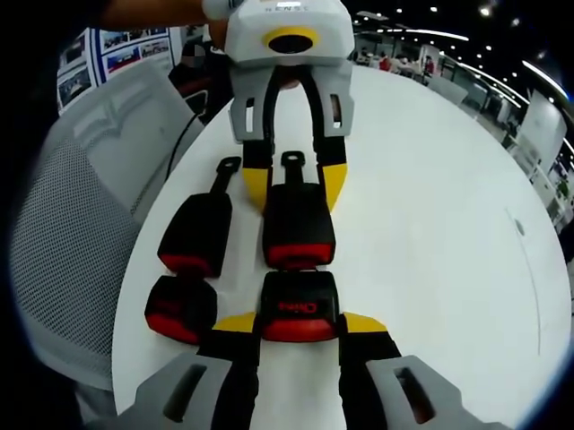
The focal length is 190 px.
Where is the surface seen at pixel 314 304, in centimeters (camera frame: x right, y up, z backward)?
(1.3, -5.0, -10.6)

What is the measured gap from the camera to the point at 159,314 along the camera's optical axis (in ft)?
0.308

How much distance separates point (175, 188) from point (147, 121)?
0.147 meters

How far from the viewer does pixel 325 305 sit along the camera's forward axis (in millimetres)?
106

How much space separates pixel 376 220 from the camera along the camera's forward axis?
0.178 metres

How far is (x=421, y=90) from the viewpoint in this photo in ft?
2.355

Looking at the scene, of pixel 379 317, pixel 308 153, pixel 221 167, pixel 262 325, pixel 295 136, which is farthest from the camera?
pixel 295 136

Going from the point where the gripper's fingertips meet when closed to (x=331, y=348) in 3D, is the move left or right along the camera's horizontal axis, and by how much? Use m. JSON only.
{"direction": "right", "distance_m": 0.023}

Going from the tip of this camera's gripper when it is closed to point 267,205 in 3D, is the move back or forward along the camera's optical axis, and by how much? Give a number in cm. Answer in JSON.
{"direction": "forward", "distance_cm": 3.3}

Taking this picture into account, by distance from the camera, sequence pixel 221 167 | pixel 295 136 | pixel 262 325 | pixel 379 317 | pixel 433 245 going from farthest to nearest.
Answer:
pixel 295 136 → pixel 221 167 → pixel 433 245 → pixel 379 317 → pixel 262 325

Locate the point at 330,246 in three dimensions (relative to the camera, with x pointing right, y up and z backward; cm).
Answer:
(2.6, -1.8, -13.1)

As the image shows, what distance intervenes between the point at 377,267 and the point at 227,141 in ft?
0.887

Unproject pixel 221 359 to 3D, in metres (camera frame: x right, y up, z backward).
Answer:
(-0.027, -0.053, -0.055)

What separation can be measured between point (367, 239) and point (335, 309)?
0.270ft

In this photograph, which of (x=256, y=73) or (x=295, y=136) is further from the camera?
(x=295, y=136)

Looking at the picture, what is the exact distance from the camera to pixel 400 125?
12.84 inches

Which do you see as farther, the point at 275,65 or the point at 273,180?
the point at 273,180

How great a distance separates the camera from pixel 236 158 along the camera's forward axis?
233 millimetres

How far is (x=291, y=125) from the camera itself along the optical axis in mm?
298

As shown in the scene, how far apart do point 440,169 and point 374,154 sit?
12.9 centimetres

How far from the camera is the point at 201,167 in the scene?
0.233 meters

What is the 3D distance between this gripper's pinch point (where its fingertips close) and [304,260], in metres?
0.035

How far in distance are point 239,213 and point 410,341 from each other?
0.195 meters

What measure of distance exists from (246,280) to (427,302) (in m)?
0.159

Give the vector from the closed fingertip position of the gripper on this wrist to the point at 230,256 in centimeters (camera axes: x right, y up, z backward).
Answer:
(-5.8, 3.1, -3.1)

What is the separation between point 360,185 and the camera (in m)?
0.207
